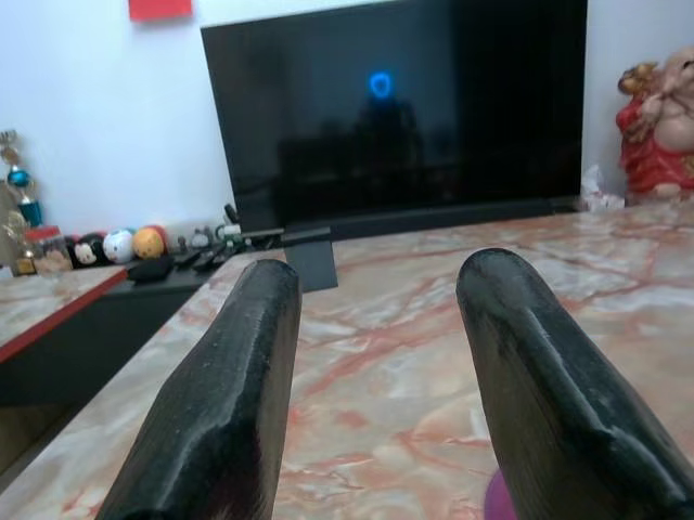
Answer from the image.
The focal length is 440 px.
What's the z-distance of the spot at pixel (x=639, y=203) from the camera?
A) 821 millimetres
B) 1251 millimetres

B) 1251 millimetres

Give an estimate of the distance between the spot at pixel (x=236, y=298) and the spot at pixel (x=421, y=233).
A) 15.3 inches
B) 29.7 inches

B) 29.7 inches

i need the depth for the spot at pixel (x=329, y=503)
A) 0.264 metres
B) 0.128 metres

A) 0.264 metres

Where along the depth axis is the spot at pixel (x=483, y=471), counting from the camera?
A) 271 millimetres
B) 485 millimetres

A) 271 millimetres

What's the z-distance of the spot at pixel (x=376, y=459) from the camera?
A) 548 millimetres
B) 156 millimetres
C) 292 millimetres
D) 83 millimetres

C) 292 millimetres

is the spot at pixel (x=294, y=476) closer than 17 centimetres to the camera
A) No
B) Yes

A) No

